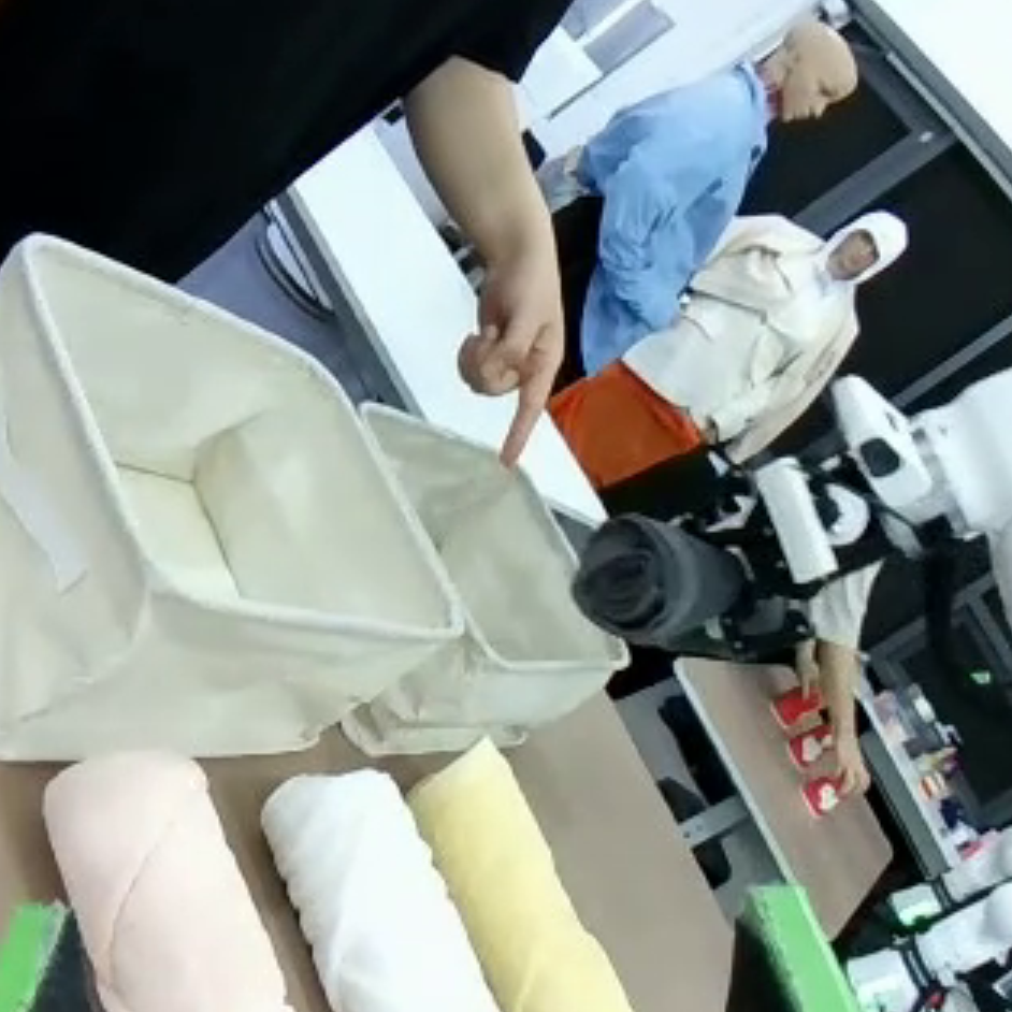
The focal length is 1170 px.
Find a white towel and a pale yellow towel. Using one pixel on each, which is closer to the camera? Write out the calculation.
White towel: pixel (401, 971), depth ≈ 57.4 cm
Pale yellow towel: pixel (559, 987), depth ≈ 69.4 cm
Compare the depths: 57.4 < 69.4
Closer to the camera: white towel
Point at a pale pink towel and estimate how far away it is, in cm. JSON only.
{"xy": [191, 987], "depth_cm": 45.2}
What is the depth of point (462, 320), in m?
1.763
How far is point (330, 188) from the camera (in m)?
1.584
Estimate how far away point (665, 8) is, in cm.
377.0
